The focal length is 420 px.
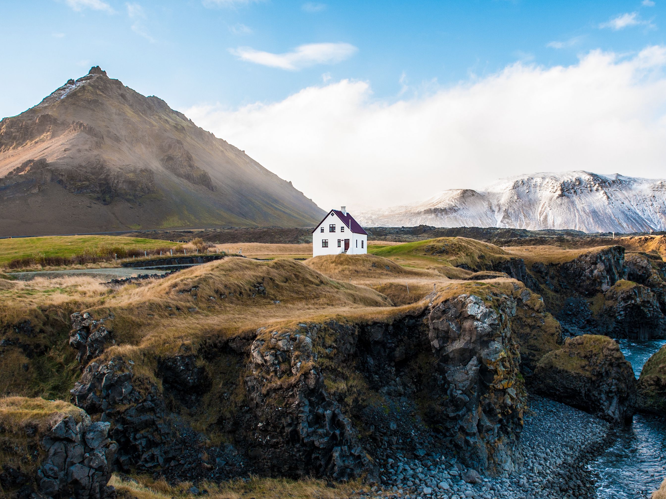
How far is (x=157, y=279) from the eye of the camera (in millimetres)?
36447

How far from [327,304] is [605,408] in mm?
21517

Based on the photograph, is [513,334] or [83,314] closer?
[83,314]

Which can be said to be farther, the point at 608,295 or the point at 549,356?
the point at 608,295

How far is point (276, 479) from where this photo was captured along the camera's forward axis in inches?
762

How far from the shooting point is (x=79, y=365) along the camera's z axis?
2324 cm

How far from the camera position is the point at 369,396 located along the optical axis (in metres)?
24.1

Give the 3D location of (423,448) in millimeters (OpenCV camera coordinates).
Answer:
(4985, 10925, 22358)

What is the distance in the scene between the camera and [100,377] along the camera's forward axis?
66.7ft

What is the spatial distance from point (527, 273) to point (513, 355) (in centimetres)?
5034

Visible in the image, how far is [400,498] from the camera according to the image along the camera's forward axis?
1889 centimetres

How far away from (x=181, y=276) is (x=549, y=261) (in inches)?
2687

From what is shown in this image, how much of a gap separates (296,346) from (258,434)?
4638 mm

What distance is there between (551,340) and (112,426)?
121 ft

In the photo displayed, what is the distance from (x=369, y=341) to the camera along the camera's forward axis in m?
26.8

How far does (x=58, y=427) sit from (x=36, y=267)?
3991 cm

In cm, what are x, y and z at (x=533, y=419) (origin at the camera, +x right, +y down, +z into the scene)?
(1382, 1176, 2784)

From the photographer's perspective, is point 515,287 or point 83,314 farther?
point 515,287

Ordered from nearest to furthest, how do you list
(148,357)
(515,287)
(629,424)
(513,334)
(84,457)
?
(84,457) → (148,357) → (629,424) → (513,334) → (515,287)

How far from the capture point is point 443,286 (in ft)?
114

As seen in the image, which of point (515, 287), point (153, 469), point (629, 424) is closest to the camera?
point (153, 469)

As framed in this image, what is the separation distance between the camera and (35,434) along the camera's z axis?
13485 mm

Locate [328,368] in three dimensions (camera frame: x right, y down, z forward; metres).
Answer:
(-0.21, 6.57, 23.00)
